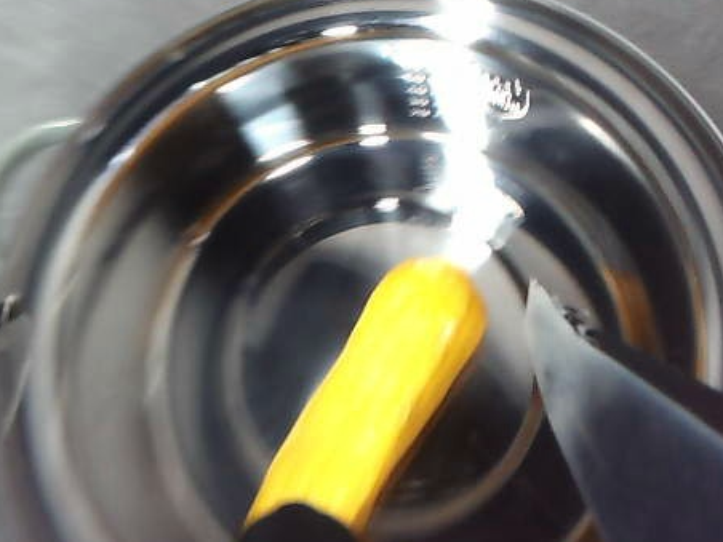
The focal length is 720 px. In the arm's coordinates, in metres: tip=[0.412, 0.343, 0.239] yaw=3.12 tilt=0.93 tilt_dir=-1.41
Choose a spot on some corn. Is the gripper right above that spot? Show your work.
Corn: pixel (376, 394)
Where the gripper would land: (365, 445)
Gap right in the picture ~ 0.005 m
Gap up in the picture ~ 0.016 m
Picture right, in the arm's axes = (cos(yaw), sin(yaw)) = (cos(3.12), sin(3.12)) = (-1.000, 0.022)
Picture up, in the arm's axes = (-sin(yaw), cos(yaw)) = (-0.022, -1.000)
Move = gap right * picture right + gap up * picture up = 0.005 * (-1.000, 0.022) + 0.016 * (-0.022, -1.000) = (-0.005, -0.016) m
Target = tip + move = (0.412, 0.343) + (-0.005, -0.016) = (0.407, 0.327) m
Length of the move = sqrt((-0.005)**2 + (-0.016)**2) = 0.017 m
Lined up (within 0.02 m)? 0.017 < 0.02, so yes
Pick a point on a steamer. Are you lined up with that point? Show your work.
Steamer: pixel (304, 261)
Where the gripper would land: (365, 445)
Gap right in the picture ~ -0.029 m
Gap up in the picture ~ 0.089 m
Picture right, in the arm's axes = (cos(yaw), sin(yaw)) = (cos(3.12), sin(3.12)) = (-1.000, 0.022)
Picture up, in the arm's axes = (-sin(yaw), cos(yaw)) = (-0.022, -1.000)
Move = gap right * picture right + gap up * picture up = -0.029 * (-1.000, 0.022) + 0.089 * (-0.022, -1.000) = (0.027, -0.090) m
Target = tip + move = (0.412, 0.343) + (0.027, -0.090) = (0.439, 0.253) m
Length of the move = sqrt(0.027**2 + (-0.090)**2) = 0.094 m
Lined up (within 0.02 m)? 0.094 >= 0.02, so no
